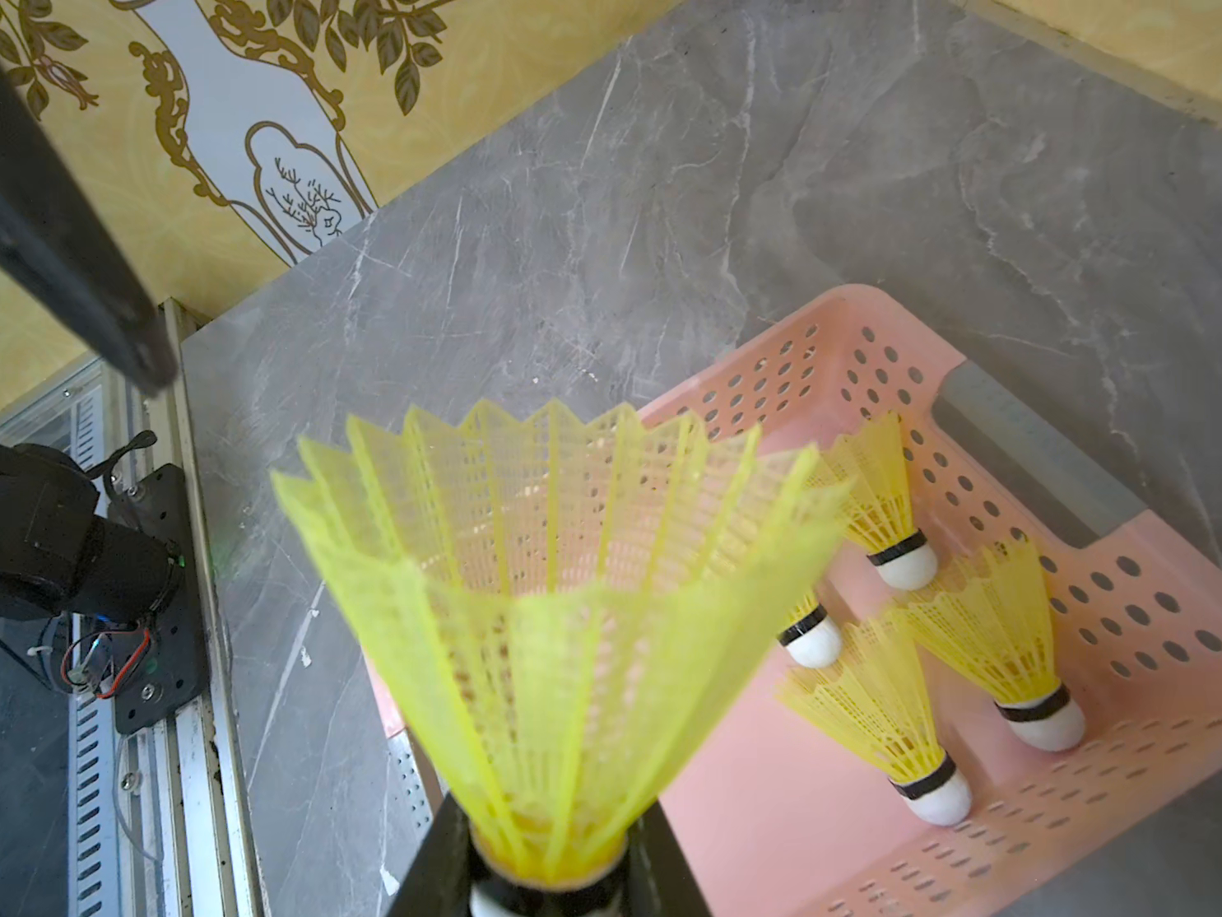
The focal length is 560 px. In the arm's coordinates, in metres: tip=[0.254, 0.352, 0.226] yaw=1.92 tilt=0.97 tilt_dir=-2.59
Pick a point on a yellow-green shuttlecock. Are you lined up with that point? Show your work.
Yellow-green shuttlecock: pixel (978, 619)
Where the gripper would land if lowered straight down: (660, 812)
Error right in the picture ≈ 0.147 m
Error up in the picture ≈ 0.072 m
Picture right, in the arm's axes = (cos(yaw), sin(yaw)) = (cos(1.92), sin(1.92)) = (-0.342, 0.940)
Picture up, in the arm's axes = (-sin(yaw), cos(yaw)) = (-0.940, -0.342)
Move = error right · picture right + error up · picture up = 0.147 · (-0.342, 0.940) + 0.072 · (-0.940, -0.342) = (-0.118, 0.114) m
Target = tip + move = (0.254, 0.352) + (-0.118, 0.114) = (0.136, 0.466) m
Length of the move = √((-0.118)² + 0.114²) = 0.164 m
Lined up (within 0.02 m)? 0.164 ≥ 0.02, so no
